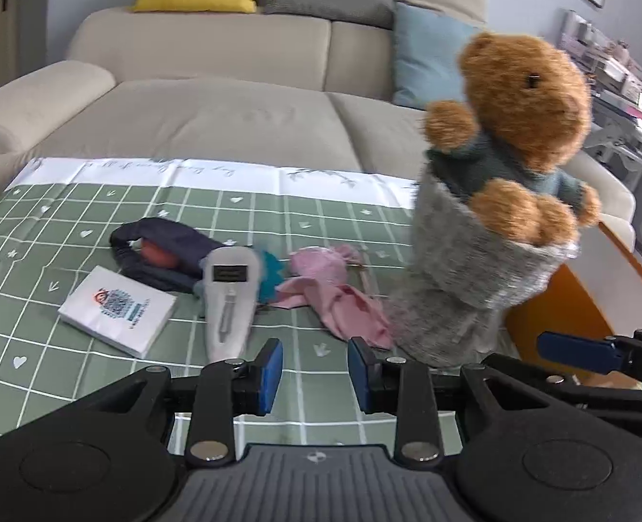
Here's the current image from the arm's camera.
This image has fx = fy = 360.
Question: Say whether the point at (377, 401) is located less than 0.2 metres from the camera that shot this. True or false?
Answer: true

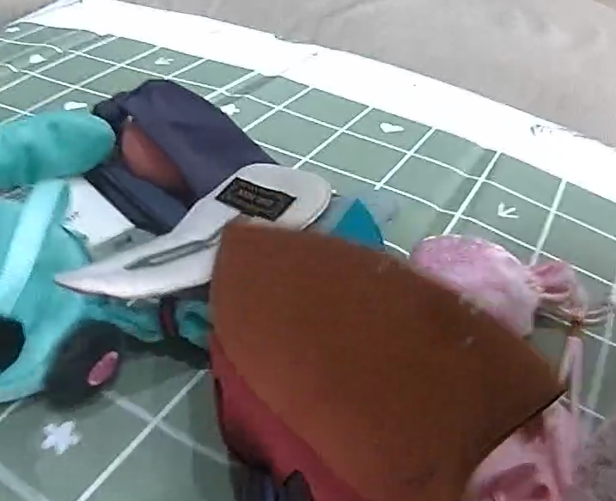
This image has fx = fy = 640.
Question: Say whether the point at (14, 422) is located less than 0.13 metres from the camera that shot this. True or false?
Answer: false

